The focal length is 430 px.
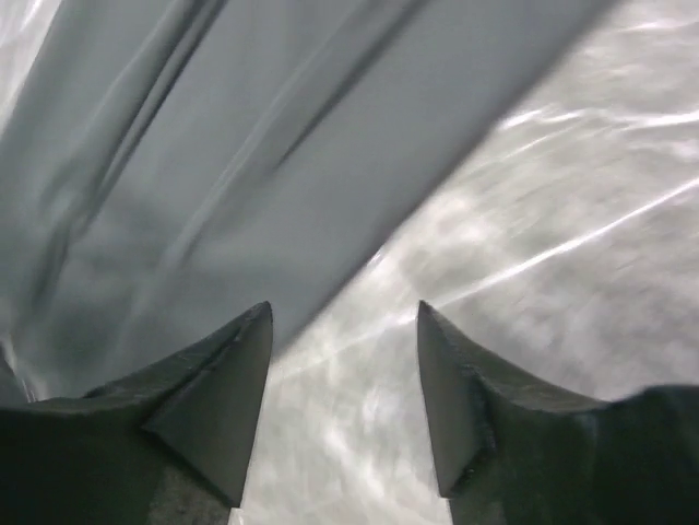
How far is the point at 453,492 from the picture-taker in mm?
87

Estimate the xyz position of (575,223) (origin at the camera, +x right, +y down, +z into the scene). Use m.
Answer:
(0.091, -0.015, 0.180)

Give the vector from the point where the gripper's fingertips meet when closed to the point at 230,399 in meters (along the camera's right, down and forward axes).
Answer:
(-0.024, 0.014, -0.050)

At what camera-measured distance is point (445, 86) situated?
18.4 centimetres

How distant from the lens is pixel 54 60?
0.857ft

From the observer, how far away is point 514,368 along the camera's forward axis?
9.1 cm

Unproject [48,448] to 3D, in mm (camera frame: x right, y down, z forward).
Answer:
(-34, 21, 47)

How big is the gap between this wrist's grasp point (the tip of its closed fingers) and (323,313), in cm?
8.0

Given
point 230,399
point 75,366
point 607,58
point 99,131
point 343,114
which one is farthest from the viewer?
point 75,366

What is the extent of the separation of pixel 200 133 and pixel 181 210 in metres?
0.045

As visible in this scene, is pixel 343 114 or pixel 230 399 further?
pixel 343 114

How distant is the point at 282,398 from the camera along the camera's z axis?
9.73 inches

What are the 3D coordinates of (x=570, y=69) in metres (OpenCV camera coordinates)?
(0.086, -0.077, 0.172)

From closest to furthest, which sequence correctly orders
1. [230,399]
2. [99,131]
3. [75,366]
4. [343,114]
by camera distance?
[230,399] → [343,114] → [99,131] → [75,366]

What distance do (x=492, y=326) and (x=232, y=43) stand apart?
0.632ft

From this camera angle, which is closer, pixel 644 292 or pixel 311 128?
pixel 644 292

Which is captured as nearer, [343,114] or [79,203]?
[343,114]

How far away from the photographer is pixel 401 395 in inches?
8.66

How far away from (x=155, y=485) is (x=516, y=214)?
16.7 cm

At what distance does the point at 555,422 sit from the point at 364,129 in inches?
7.06

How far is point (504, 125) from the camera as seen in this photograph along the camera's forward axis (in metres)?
0.184

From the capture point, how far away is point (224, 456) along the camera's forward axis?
0.095 m

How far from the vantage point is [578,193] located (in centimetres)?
17.8

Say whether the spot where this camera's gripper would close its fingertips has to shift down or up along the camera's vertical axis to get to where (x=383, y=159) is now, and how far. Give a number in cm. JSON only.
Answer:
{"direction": "up", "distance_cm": 6.6}

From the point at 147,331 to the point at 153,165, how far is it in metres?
0.106

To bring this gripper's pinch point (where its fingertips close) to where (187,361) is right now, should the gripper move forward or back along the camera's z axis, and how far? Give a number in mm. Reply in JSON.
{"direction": "back", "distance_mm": 56}

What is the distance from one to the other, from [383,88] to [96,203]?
200 millimetres
